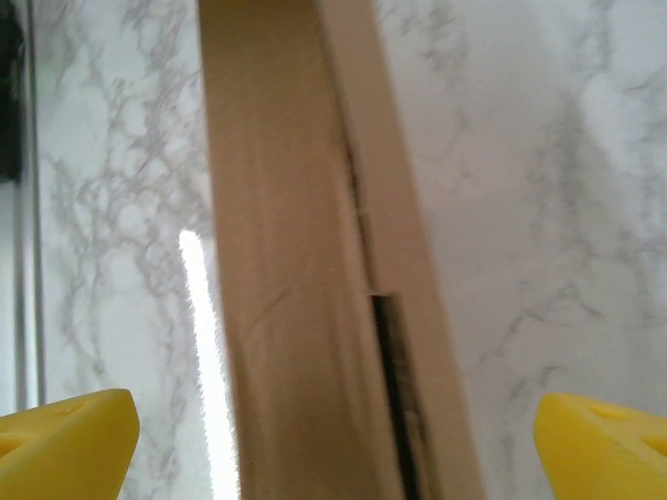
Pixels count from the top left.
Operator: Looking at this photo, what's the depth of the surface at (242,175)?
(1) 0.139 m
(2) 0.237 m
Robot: (1)
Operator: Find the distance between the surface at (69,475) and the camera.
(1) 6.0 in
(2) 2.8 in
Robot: (2)
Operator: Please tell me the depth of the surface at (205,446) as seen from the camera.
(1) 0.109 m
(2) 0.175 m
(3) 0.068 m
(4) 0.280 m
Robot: (4)
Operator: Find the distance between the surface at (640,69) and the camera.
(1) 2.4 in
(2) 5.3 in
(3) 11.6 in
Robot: (3)
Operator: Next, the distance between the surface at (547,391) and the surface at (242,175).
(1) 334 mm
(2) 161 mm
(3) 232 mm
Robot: (3)
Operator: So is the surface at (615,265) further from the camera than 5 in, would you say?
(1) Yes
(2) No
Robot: (1)
